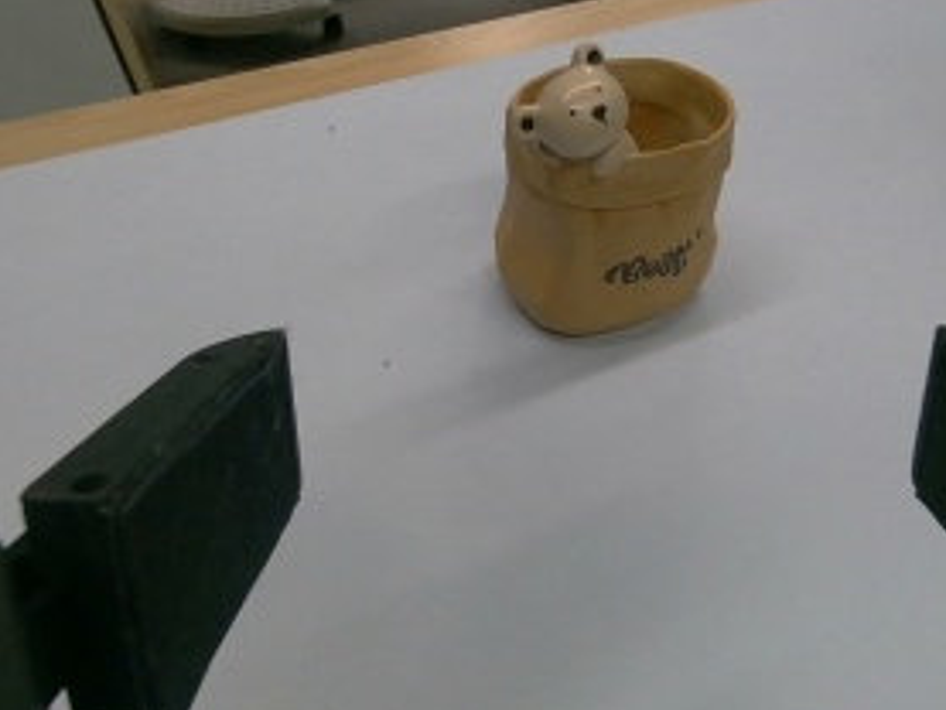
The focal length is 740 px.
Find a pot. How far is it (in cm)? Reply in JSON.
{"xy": [616, 220], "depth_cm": 24.2}
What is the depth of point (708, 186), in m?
0.250
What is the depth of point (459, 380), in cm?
26.7
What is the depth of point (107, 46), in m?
1.265
